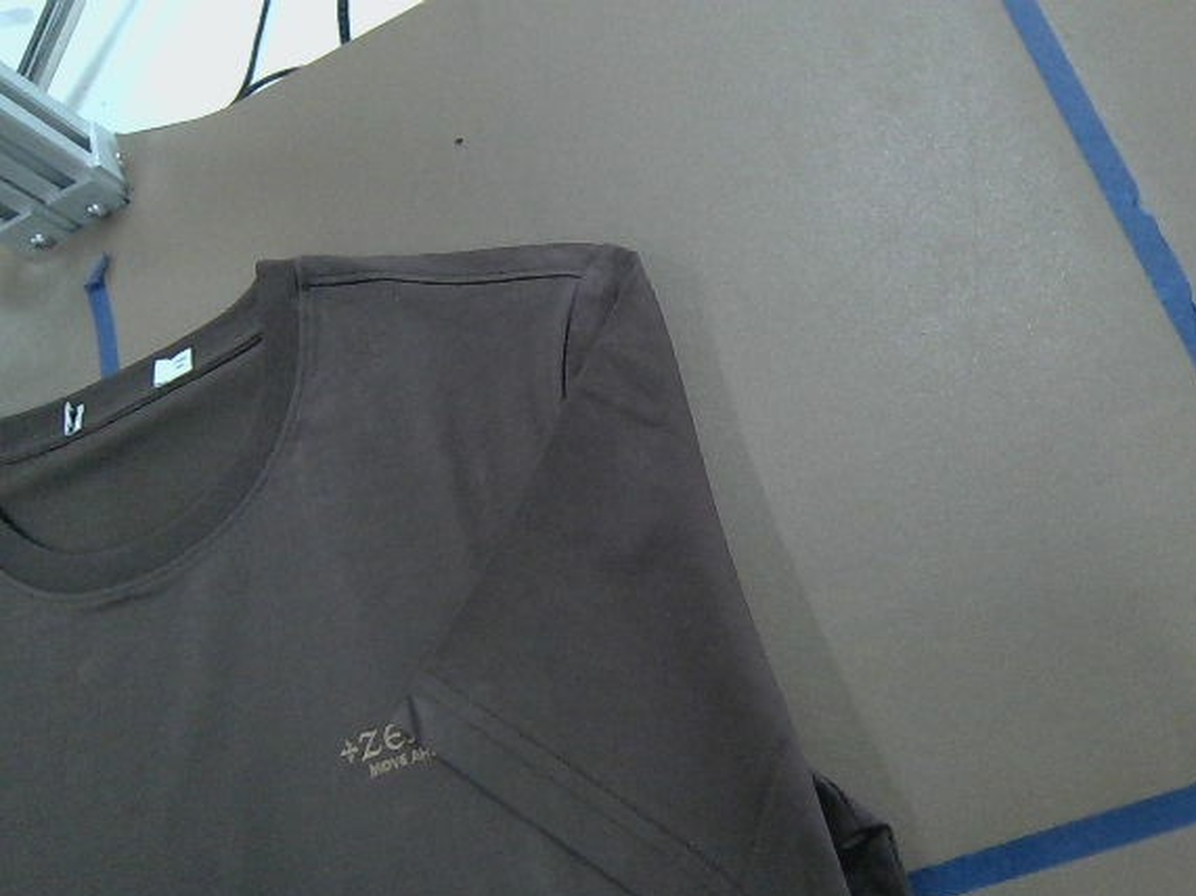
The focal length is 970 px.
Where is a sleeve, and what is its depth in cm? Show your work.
Pixel: (598, 689)
Endpoints: (402, 726), (748, 613)
Span in the image = sqrt((748 - 402)^2 + (726 - 613)^2) = 364 px
True span ≈ 13.1 cm
Distance from the camera = focal length * true span / span in the image = 970 * 13.1 / 364 = 34.9 cm
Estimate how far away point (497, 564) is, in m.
0.352
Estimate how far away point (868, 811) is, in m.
0.296
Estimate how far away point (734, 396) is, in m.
0.343
